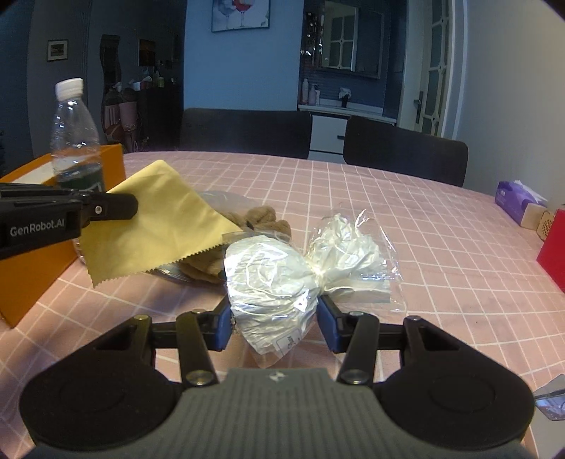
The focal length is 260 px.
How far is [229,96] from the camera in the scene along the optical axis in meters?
1.776

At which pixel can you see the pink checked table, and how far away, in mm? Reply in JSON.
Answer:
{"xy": [441, 247], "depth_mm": 353}

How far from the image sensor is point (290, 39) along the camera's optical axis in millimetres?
1484

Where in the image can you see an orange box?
[31, 275]

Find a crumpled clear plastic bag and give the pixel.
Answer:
(282, 278)

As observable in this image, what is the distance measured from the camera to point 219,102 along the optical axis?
1807mm

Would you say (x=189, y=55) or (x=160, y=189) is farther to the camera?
(x=189, y=55)

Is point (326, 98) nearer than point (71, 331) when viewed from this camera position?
No

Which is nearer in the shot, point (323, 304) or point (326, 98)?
point (323, 304)

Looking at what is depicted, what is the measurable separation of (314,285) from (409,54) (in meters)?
2.063

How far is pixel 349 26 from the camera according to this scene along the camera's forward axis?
1749mm

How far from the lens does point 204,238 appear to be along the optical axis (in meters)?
0.204

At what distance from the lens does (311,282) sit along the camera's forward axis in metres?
0.132

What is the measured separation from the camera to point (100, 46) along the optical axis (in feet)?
5.569

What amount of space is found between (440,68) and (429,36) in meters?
0.360

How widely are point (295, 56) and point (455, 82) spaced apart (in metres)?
1.141

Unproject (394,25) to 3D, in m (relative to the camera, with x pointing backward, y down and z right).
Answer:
(-1.562, -1.829, 1.001)

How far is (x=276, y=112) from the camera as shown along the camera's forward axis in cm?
71.7

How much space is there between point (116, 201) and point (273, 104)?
1.878 meters

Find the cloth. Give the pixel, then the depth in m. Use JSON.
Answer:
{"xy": [155, 222], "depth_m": 0.184}

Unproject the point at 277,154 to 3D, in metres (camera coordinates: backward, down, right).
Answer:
(-0.732, -0.239, -0.006)

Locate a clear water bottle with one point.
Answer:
[76, 141]

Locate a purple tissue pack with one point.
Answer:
[519,201]
